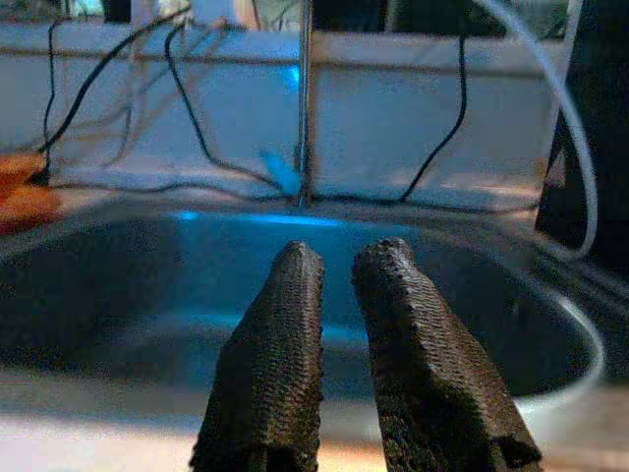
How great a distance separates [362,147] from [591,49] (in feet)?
0.88

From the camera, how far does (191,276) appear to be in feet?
1.55

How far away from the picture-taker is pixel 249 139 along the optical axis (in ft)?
1.83

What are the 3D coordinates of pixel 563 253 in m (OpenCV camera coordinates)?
(0.238, 0.023, 0.375)

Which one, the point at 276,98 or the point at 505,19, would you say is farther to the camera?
the point at 276,98

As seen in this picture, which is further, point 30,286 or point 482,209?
point 482,209

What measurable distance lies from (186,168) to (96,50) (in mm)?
191

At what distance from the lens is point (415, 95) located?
0.52m

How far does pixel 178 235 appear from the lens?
0.47m

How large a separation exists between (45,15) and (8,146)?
7.86 inches

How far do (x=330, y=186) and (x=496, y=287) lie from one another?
276 mm

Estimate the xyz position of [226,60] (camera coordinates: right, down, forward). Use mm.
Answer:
(-118, -227, 529)

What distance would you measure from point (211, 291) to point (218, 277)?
0.066ft

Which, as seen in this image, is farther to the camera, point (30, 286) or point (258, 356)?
point (30, 286)

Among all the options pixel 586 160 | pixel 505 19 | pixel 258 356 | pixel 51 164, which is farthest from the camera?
pixel 51 164

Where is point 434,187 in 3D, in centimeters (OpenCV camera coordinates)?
(16.4, -5.8, 53.9)

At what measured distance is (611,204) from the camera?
33.9cm

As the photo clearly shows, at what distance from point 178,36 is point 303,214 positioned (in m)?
0.29

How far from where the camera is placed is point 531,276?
1.043ft

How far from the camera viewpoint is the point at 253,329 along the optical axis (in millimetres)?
69

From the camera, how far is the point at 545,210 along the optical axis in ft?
1.43

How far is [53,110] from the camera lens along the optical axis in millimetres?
562

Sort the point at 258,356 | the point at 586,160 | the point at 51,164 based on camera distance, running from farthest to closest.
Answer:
the point at 51,164 → the point at 586,160 → the point at 258,356
